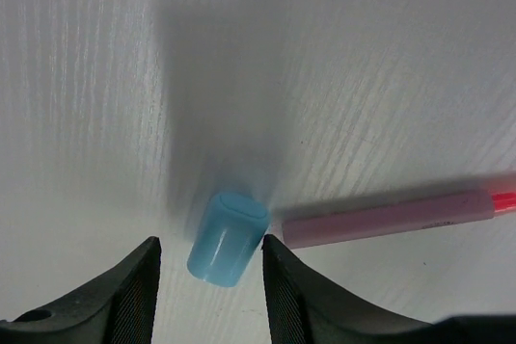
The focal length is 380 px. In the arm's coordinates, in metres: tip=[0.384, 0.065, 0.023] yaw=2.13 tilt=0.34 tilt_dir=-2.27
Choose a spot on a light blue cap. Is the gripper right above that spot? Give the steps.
Light blue cap: pixel (227, 238)
Spot straight below the gripper: (208, 243)
Error right in the image ≈ 0.008 m
Error up in the image ≈ 0.005 m
Image right, in the arm's axes = (cos(yaw), sin(yaw)) = (cos(2.13), sin(2.13)) = (-0.531, 0.848)
Image up, in the arm's axes = (-sin(yaw), cos(yaw)) = (-0.848, -0.531)
Move = error right * image right + error up * image up = 0.008 * (-0.531, 0.848) + 0.005 * (-0.848, -0.531) = (-0.008, 0.004) m
Target = tip + move = (0.384, 0.065) + (-0.008, 0.004) = (0.376, 0.069) m
Distance to move = sqrt((-0.008)^2 + 0.004^2) = 0.009 m
Lined up (within 0.02 m)? 0.009 < 0.02, so yes
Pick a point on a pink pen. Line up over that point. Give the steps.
Pink pen: pixel (381, 218)
Spot straight below the gripper: (208, 243)
Error right in the image ≈ 0.066 m
Error up in the image ≈ 0.011 m
Image right, in the arm's axes = (cos(yaw), sin(yaw)) = (cos(2.13), sin(2.13)) = (-0.531, 0.848)
Image up, in the arm's axes = (-sin(yaw), cos(yaw)) = (-0.848, -0.531)
Move = error right * image right + error up * image up = 0.066 * (-0.531, 0.848) + 0.011 * (-0.848, -0.531) = (-0.044, 0.050) m
Target = tip + move = (0.384, 0.065) + (-0.044, 0.050) = (0.340, 0.115) m
Distance to move = sqrt((-0.044)^2 + 0.050^2) = 0.067 m
Lined up before moving (within 0.02 m)? 0.067 >= 0.02, so no
